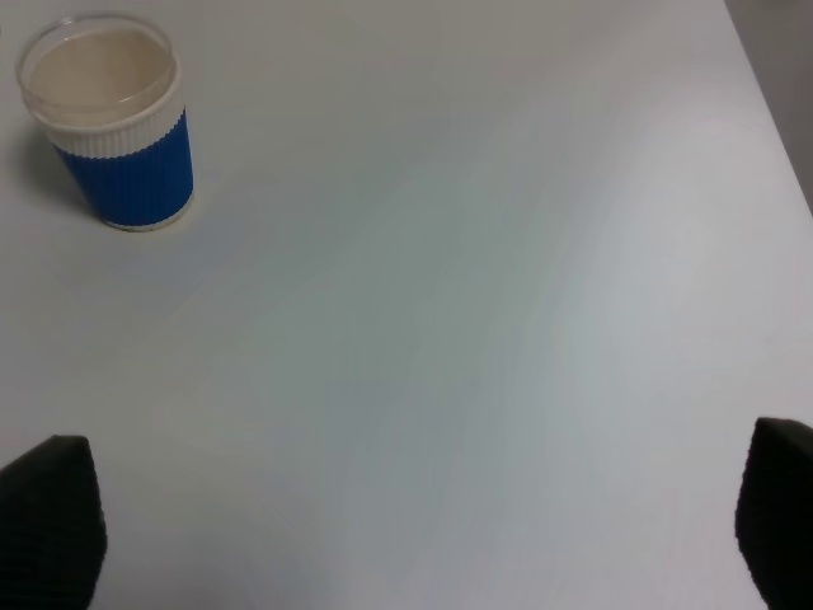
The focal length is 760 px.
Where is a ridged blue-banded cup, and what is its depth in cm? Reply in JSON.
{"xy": [99, 73], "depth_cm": 38.4}
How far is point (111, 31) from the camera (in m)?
0.39
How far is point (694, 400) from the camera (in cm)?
38.4
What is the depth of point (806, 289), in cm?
43.0
